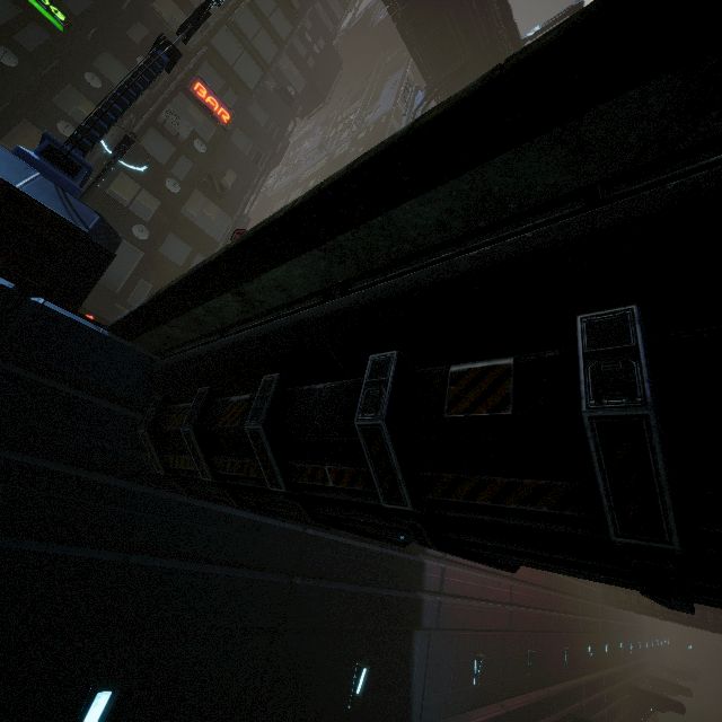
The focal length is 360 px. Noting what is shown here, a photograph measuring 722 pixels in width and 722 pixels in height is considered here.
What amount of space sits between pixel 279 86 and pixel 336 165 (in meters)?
12.4

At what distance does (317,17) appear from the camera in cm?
2938

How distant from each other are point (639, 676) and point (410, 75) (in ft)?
210

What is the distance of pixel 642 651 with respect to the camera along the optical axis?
39.5 meters

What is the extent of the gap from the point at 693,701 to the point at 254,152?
9713cm

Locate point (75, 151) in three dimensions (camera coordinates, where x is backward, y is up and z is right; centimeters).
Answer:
(-666, 386, -528)

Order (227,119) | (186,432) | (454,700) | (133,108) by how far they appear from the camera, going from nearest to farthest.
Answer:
(186,432) → (454,700) → (133,108) → (227,119)

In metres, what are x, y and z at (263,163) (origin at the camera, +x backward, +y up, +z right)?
(-22.47, 12.32, -6.07)

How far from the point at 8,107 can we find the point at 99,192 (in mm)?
4122

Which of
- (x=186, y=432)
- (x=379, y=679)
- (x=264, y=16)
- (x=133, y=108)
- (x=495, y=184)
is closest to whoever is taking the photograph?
(x=495, y=184)

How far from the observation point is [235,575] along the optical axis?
20.7 feet

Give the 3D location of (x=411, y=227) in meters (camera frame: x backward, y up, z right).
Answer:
(-2.70, 1.00, 0.38)

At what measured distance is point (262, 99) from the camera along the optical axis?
23578mm

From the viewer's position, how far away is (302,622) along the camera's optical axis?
23.7 ft

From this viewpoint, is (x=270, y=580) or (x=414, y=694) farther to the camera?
(x=414, y=694)

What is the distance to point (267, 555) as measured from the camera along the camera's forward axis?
6844 mm

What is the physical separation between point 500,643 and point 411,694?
6.33 metres

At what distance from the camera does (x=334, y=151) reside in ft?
124

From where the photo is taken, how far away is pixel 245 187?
70.8 ft

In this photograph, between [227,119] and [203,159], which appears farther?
[227,119]

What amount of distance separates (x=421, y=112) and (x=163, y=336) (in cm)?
2497

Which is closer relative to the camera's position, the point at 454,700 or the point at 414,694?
the point at 414,694

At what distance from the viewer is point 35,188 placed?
5523 mm
